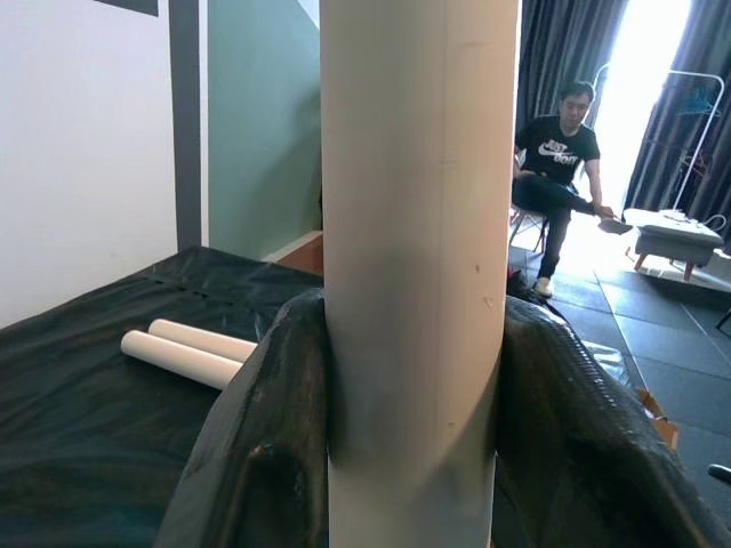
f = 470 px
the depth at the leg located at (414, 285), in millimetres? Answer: Approximately 68 millimetres.
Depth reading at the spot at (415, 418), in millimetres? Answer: Estimated at 72 millimetres.
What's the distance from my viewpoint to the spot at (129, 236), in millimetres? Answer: It's 805 millimetres away.
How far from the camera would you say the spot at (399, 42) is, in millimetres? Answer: Around 63 millimetres.
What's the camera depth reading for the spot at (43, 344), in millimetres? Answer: Maybe 550 millimetres.
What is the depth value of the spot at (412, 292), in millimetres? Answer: The spot at (412, 292) sits about 69 millimetres away.
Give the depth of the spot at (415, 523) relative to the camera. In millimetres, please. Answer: Maybe 77 millimetres.
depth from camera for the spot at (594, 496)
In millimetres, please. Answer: Estimated at 57 millimetres.
